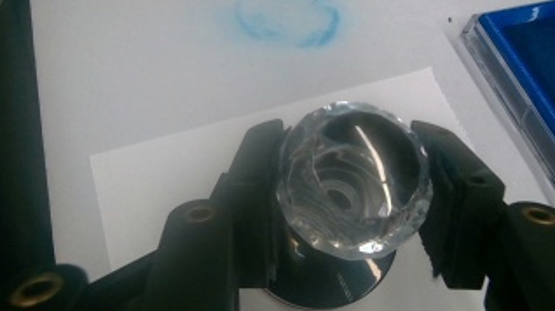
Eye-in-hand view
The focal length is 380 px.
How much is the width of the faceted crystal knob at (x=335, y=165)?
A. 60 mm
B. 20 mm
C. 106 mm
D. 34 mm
D
